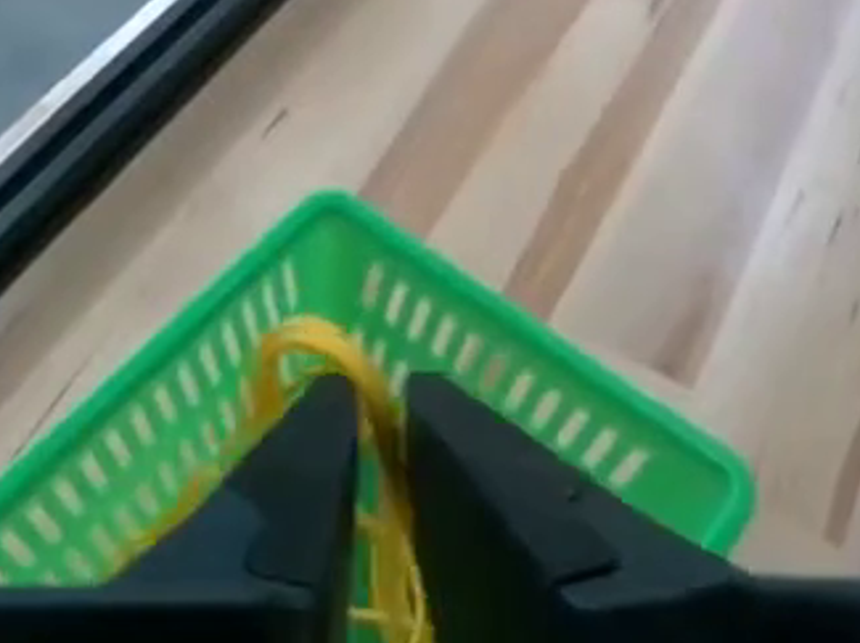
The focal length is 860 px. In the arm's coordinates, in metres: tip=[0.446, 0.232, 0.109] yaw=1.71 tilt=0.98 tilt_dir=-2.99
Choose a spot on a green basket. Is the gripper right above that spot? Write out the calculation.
Green basket: at (337, 268)
Spot straight below the gripper: (365, 636)
Offset right in the picture ≈ -0.005 m
Offset up in the picture ≈ 0.074 m
Picture right, in the arm's axes = (cos(yaw), sin(yaw)) = (cos(1.71), sin(1.71)) = (-0.139, 0.990)
Picture up, in the arm's axes = (-sin(yaw), cos(yaw)) = (-0.990, -0.139)
Move = offset right * picture right + offset up * picture up = -0.005 * (-0.139, 0.990) + 0.074 * (-0.990, -0.139) = (-0.073, -0.015) m
Goal = tip + move = (0.446, 0.232) + (-0.073, -0.015) = (0.373, 0.217) m
Distance to move = sqrt((-0.073)^2 + (-0.015)^2) = 0.075 m
Lined up (within 0.02 m)? 0.075 >= 0.02, so no
